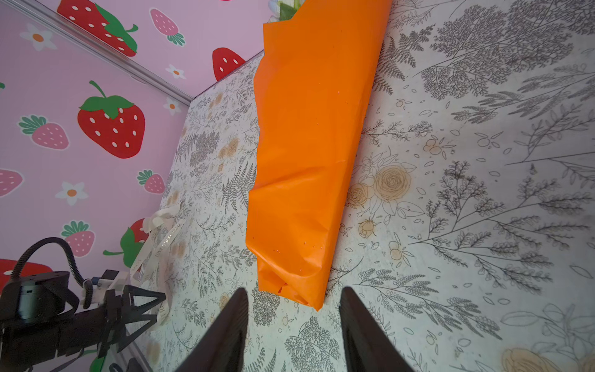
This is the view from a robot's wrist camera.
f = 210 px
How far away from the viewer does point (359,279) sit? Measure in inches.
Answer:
8.9 inches
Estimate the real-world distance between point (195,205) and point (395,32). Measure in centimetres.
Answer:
52.0 centimetres
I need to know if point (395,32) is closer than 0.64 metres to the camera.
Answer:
yes
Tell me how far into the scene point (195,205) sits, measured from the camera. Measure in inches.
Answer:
20.7 inches
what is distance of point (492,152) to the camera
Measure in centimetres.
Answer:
18.5 centimetres
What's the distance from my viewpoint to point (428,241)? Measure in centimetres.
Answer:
19.7 centimetres
